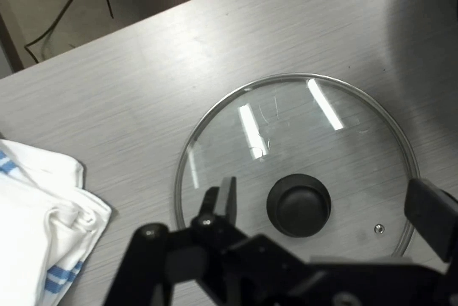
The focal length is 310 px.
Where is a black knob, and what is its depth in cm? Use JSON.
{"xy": [297, 199], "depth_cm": 26.6}
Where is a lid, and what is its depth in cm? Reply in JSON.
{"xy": [300, 135], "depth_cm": 31.5}
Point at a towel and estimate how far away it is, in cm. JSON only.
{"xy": [49, 217], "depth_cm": 28.3}
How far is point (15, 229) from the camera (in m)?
0.283
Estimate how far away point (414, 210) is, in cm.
15.2
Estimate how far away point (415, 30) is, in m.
0.305
